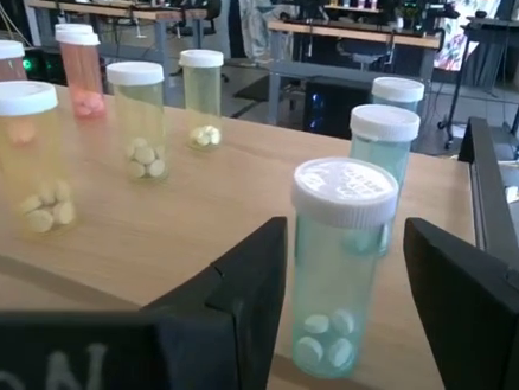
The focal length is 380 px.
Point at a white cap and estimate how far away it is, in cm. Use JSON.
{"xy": [345, 190], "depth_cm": 9.3}
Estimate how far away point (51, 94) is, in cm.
14.8
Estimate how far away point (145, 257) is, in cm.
15.6
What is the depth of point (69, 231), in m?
0.167
